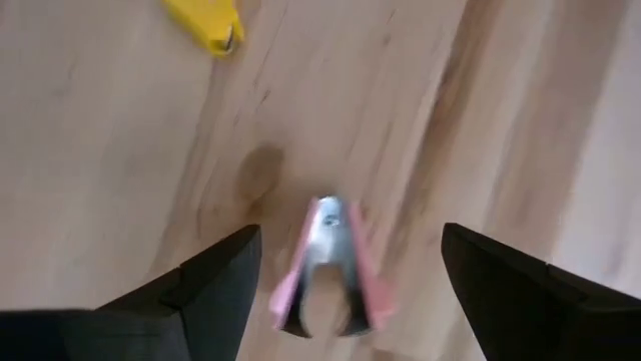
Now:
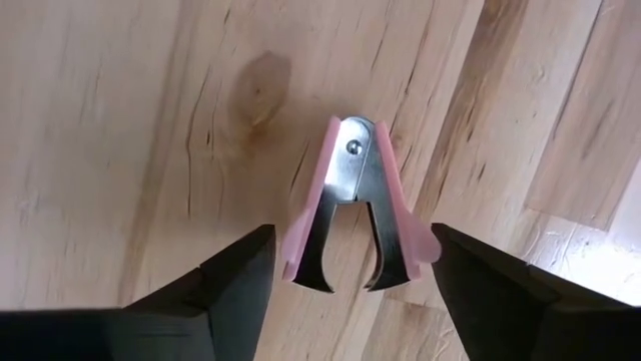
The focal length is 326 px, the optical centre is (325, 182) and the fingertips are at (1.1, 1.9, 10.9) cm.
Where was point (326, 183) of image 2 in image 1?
[307, 248]
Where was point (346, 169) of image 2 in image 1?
[323, 237]
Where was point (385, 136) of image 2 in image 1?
[354, 212]
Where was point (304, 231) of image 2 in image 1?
[289, 288]
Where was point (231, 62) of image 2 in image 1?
[238, 152]
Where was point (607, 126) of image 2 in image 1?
[532, 203]
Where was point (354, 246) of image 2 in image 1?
[329, 302]
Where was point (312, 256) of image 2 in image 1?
[295, 308]
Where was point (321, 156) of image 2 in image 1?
[303, 227]
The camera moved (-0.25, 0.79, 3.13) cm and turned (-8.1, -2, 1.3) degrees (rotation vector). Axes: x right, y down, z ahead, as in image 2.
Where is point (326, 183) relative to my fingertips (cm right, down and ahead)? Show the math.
In image 1: (307, 248)
Lens distortion: small
Corrected for the turn = (307, 248) rotated by (8.1, 2, -1.3) degrees = (320, 201)
Disparity in y = 201 − 183 = 18 px
Pixels from centre = 201 − 182 = 19 px
Depth = (focal length × move down − pixels from centre × move ahead) / disparity = (326 × 0.79 − 19 × 3.13) / 18 = (257.54 − 59.47) / 18 = 198.07 / 18 = 11.0 cm
Right of the camera = (x − centre x) × depth / focal length = (326 − 325) × 11.0 / 326 = 0.0 cm
Down from the camera = (y − centre y) × depth / focal length = (183 − 182) × 11.0 / 326 = 0.0 cm
Offset = (right, down, depth) − fingertips = (0.0, 0.0, 11.0) − (1.1, 1.9, 10.9) = (-1.1, -1.9, 0.1) cm
Between the fingers? maybe
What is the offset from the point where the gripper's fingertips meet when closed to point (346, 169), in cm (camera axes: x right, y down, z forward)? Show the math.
In image 1: (323, 237)
Lens distortion: small
Corrected for the turn = (323, 237) rotated by (8.1, 2, -1.3) degrees = (335, 190)
Disparity in y = 190 − 169 = 21 px
Pixels from centre = 190 − 182 = 8 px
Depth = (focal length × move down − pixels from centre × move ahead) / disparity = (326 × 0.79 − 8 × 3.13) / 21 = (257.54 − 25.04) / 21 = 232.5 / 21 = 11.1 cm
Right of the camera = (x − centre x) × depth / focal length = (346 − 325) × 11.1 / 326 = 0.7 cm
Down from the camera = (y − centre y) × depth / focal length = (169 − 182) × 11.1 / 326 = -0.4 cm
Offset = (right, down, depth) − fingertips = (0.7, -0.4, 11.1) − (1.1, 1.9, 10.9) = (-0.4, -2.3, 0.2) cm
Between the fingers? no
